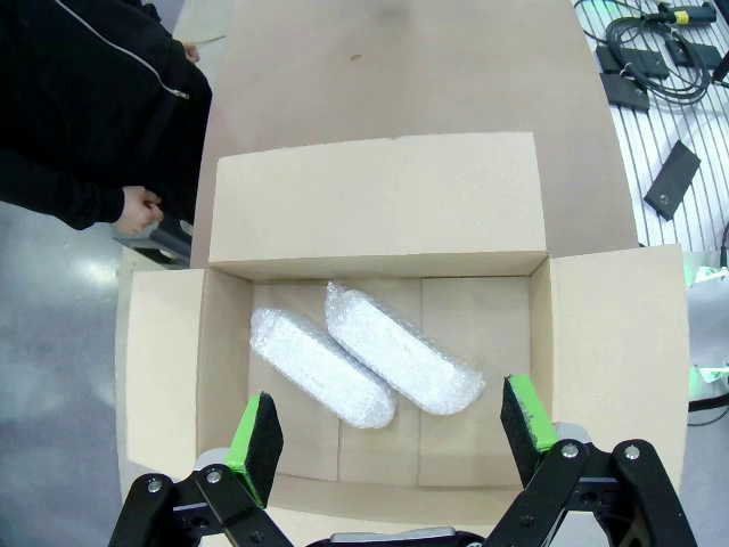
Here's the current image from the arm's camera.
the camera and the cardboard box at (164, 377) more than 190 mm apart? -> Yep
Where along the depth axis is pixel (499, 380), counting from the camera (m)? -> ~0.435 m
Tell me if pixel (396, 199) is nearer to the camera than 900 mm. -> Yep
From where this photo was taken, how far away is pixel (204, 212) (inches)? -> ~22.1 in
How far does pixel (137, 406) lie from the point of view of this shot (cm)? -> ~42.1 cm
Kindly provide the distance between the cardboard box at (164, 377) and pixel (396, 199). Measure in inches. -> ~12.4 in
